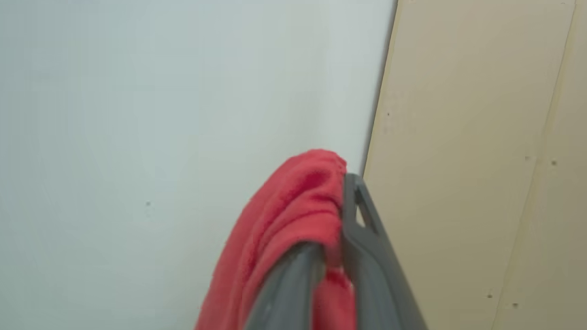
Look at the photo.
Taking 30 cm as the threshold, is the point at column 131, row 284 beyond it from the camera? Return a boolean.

True

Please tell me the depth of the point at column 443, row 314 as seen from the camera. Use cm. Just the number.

83.7

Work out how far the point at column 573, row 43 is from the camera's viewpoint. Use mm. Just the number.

713

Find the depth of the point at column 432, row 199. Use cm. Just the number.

87.2

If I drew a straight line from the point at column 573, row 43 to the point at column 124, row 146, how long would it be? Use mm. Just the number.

975

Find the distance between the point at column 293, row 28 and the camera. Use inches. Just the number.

29.9

